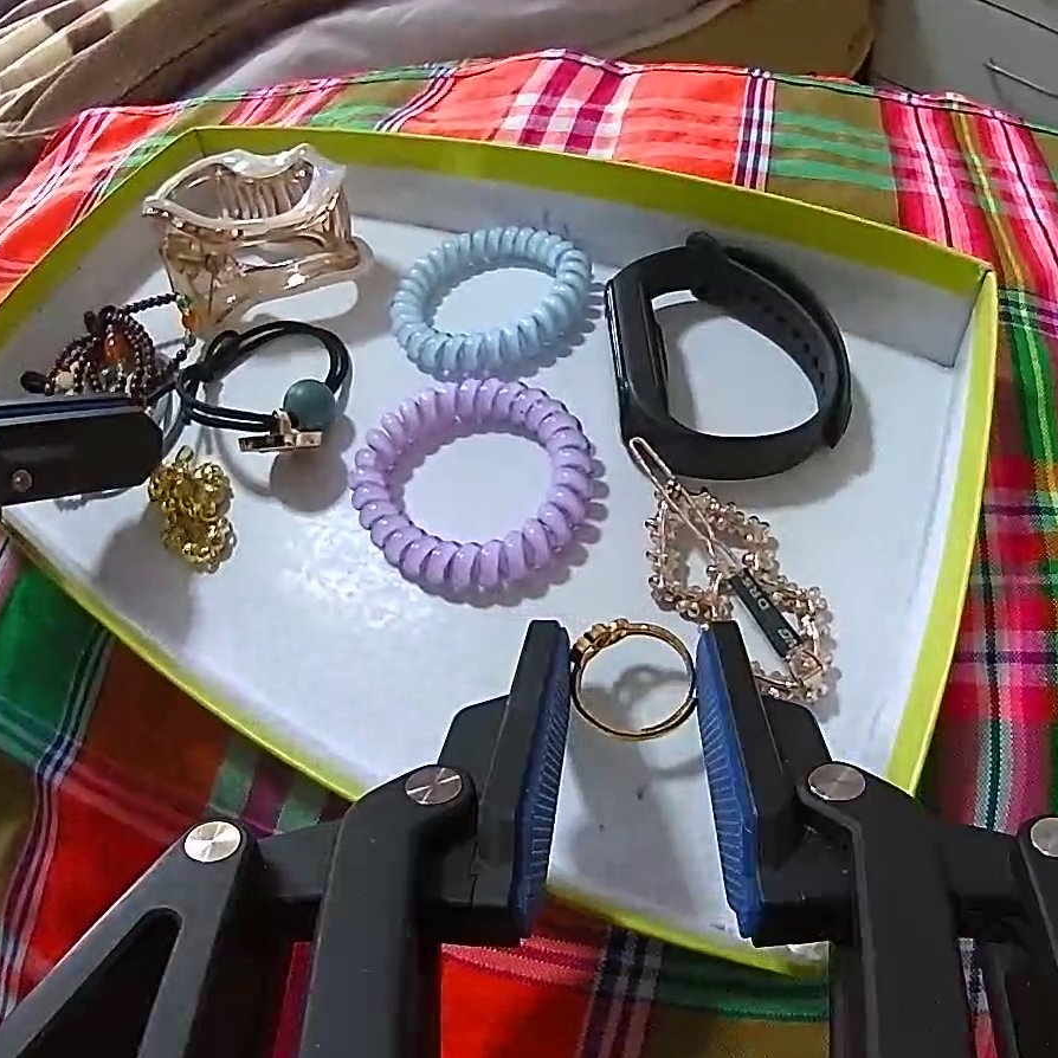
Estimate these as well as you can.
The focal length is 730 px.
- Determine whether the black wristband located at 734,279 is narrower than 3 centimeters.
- No.
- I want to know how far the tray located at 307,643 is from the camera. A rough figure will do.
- Somewhere near 14 centimeters.
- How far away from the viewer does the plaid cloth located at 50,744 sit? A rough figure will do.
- Its depth is about 13 centimeters.
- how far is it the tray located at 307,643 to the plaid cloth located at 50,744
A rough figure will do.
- About 8 centimeters.
